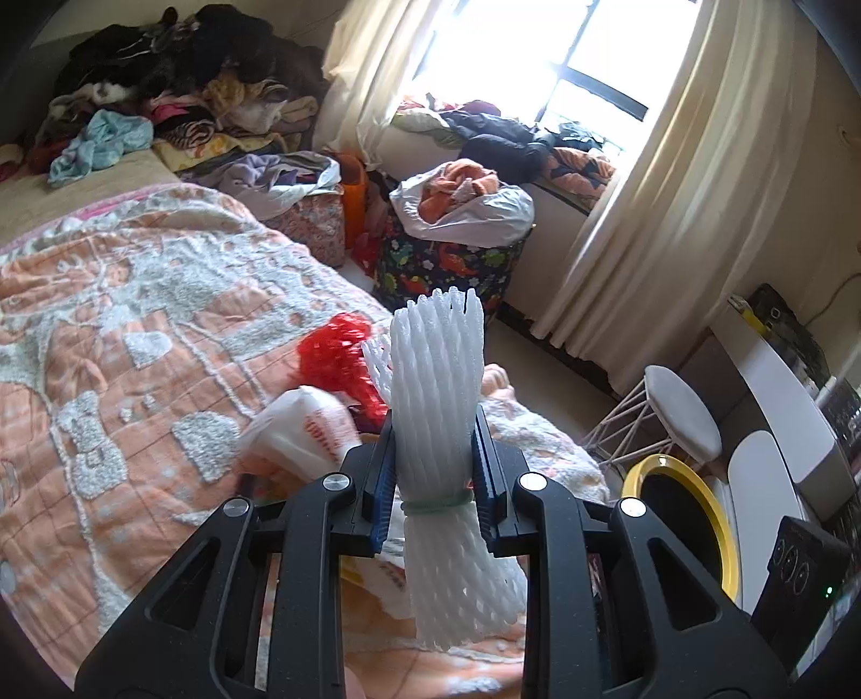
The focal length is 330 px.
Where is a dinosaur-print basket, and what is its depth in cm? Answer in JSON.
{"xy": [414, 268], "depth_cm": 114.4}
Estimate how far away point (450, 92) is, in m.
1.650
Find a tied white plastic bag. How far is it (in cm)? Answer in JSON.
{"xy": [306, 433], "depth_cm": 17.5}
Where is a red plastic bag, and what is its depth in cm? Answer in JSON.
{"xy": [330, 352], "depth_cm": 23.7}
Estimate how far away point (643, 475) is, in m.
0.325
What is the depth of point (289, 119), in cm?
121.0
